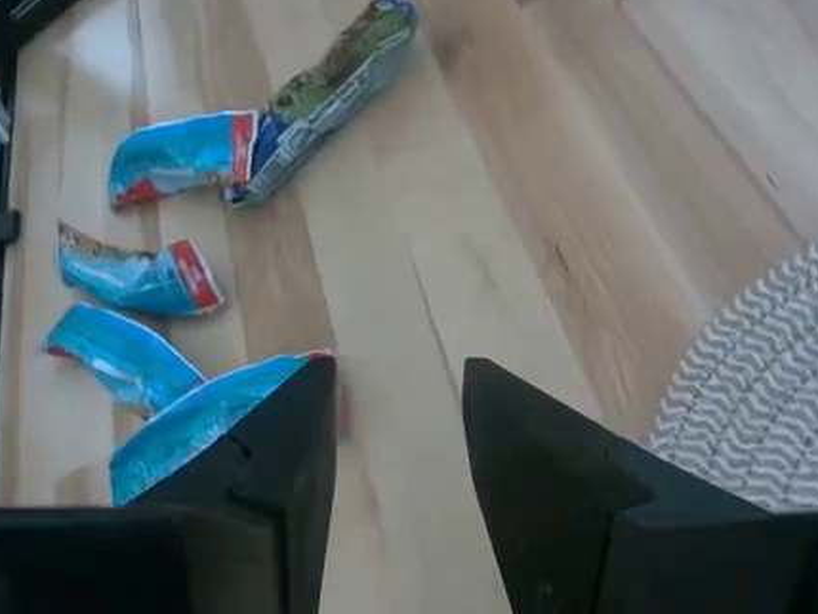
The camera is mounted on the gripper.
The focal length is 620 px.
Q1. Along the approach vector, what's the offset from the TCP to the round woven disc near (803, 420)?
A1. Still 4.7 cm.

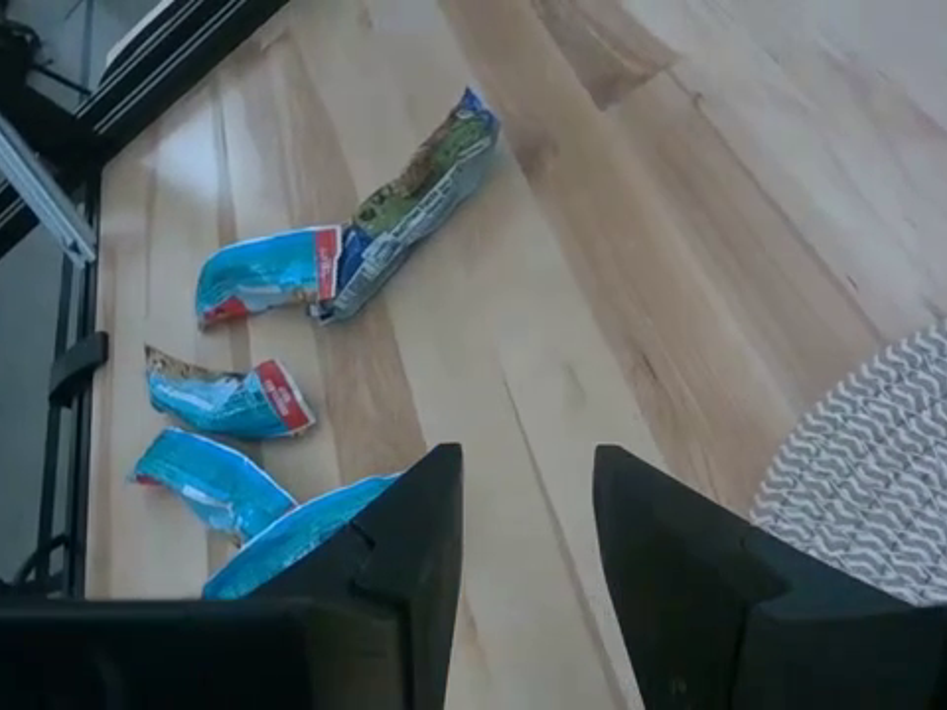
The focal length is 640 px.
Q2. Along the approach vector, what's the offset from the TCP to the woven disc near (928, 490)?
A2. Still 5.2 cm.

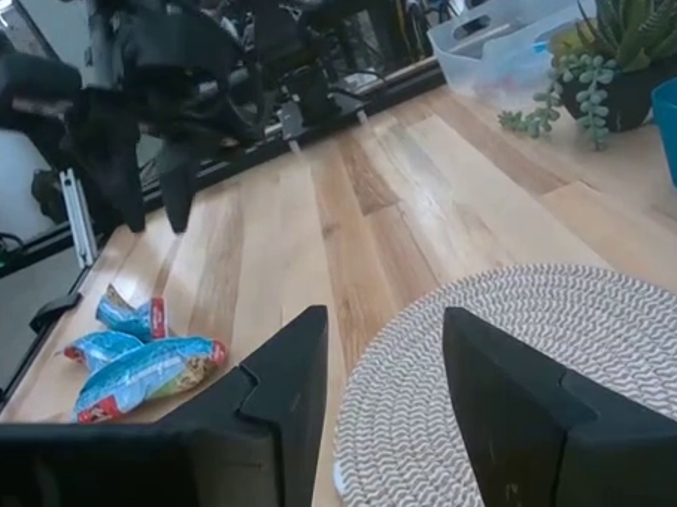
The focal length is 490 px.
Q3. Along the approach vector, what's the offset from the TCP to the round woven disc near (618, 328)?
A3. Still 11.6 cm.

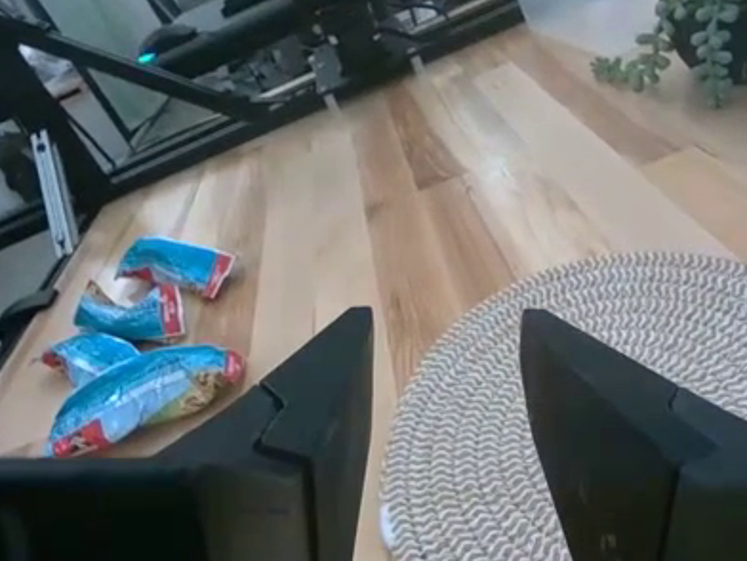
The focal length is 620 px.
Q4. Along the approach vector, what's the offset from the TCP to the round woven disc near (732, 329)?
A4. Still 12.2 cm.

